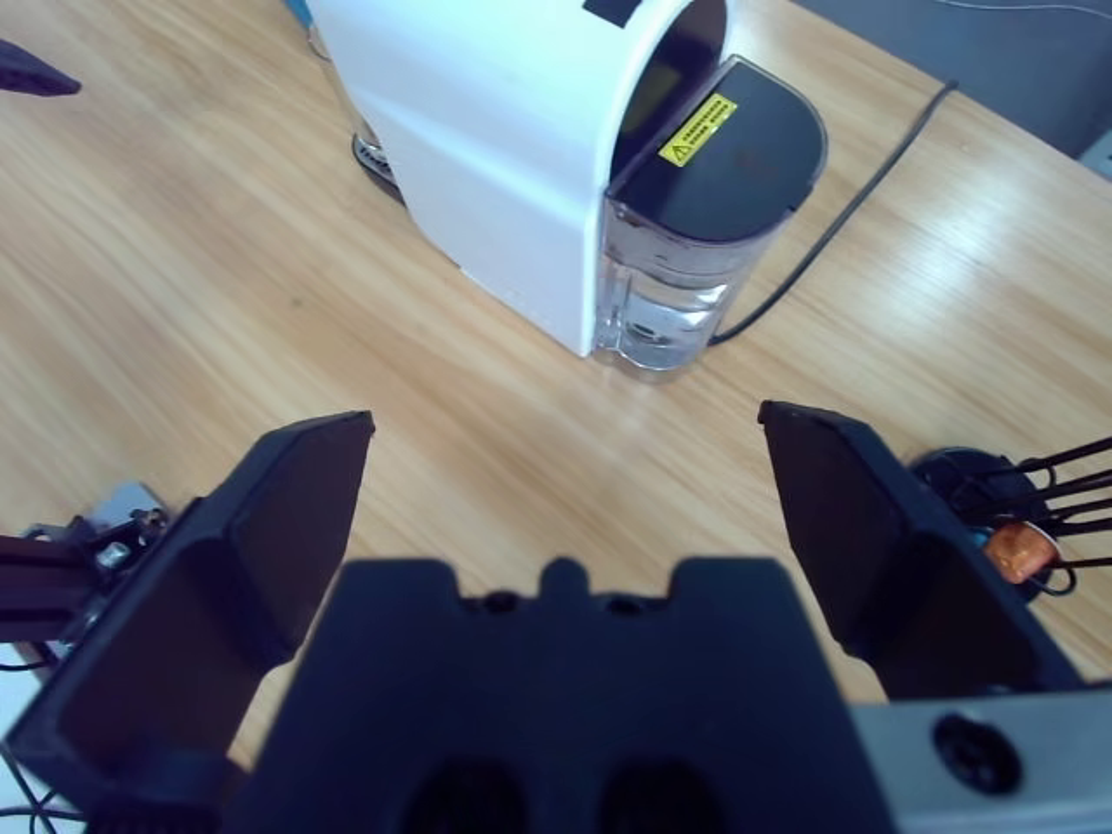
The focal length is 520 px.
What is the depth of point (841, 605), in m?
0.089
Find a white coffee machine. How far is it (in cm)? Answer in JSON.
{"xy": [603, 165], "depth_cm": 21.9}
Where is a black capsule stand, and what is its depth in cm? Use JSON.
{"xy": [986, 487], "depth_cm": 34.3}
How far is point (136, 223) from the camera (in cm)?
42.4
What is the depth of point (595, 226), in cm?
24.9
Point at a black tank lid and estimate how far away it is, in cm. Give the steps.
Position in the image: (751, 174)
Endpoints: (680, 121), (783, 217)
Span in the image = √((783 - 680)² + (217 - 121)²) = 141 px
Physical span ≈ 6.6 cm
Depth = focal length · physical span / span in the image = 520 · 6.6 / 141 = 24.3 cm
